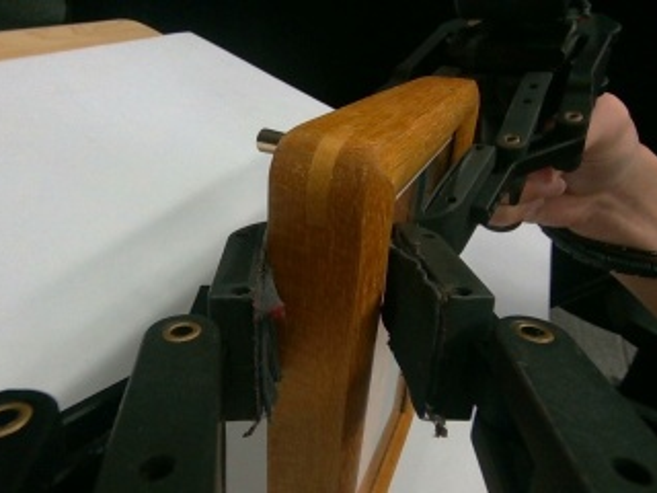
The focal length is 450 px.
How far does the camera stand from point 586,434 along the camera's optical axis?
5.1 cm

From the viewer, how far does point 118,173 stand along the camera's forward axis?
30.9cm

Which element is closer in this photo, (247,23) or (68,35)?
(68,35)

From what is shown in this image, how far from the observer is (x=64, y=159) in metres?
0.30

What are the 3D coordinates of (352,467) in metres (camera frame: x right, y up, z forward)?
(0.005, -0.050, 0.102)

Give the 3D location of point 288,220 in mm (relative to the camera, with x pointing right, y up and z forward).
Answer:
(-8, 5, 84)

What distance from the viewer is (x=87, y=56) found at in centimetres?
42.2

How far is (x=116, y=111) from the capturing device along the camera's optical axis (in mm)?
366

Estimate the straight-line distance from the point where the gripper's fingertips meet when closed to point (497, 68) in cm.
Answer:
13.8

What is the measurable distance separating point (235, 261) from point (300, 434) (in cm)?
4.1

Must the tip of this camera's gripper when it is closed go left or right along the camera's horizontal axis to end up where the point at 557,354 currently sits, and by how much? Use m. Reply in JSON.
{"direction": "right", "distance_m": 0.033}

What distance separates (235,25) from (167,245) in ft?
2.75

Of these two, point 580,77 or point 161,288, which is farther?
point 161,288

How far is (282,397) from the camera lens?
9.5 centimetres

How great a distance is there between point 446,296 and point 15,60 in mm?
453

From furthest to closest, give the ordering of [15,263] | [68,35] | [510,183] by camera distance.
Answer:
[68,35], [15,263], [510,183]

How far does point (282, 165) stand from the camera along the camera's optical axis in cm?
8.3

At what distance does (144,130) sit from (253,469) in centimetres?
28.4

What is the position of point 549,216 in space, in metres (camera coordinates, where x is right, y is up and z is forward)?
(0.116, 0.016, 0.246)

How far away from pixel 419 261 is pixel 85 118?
35.1 cm

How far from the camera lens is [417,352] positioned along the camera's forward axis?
0.08 metres

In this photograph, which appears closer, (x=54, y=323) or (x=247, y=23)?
(x=54, y=323)

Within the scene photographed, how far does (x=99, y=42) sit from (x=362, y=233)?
0.55 meters

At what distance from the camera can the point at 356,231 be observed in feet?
0.26

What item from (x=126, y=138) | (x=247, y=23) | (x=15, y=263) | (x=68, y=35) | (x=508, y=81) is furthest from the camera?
(x=247, y=23)

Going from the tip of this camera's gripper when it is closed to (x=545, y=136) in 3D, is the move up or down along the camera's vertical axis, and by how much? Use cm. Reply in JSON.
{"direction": "up", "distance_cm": 4.7}

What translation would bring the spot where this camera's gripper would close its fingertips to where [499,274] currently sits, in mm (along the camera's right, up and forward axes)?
(149, -17, 289)
